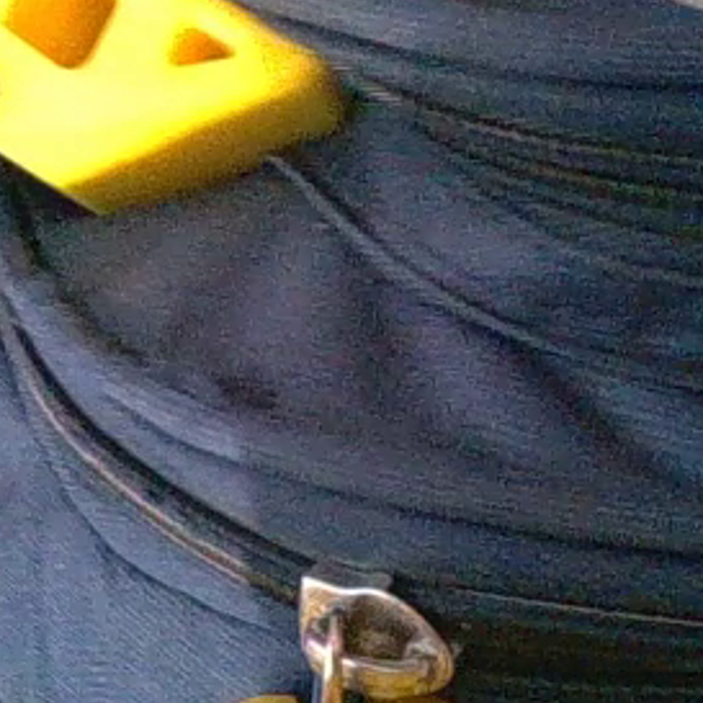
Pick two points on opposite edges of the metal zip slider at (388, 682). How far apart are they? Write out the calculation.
Actual span ≈ 1.2 cm
Opposite edges: (313, 688), (452, 678)
Span in pixels = √((452 − 313)² + (688 − 678)²) = 139 px
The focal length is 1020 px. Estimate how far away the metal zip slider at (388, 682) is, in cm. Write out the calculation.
Distance from the camera = focal length × actual span / span in pixels = 1020 × 1.2 / 139 = 8.8 cm
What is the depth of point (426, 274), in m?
0.097
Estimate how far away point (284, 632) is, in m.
0.096
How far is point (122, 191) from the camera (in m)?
0.115
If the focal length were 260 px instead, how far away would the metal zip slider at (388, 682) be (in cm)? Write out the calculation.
Distance from the camera = focal length × actual span / span in pixels = 260 × 1.2 / 139 = 2.2 cm
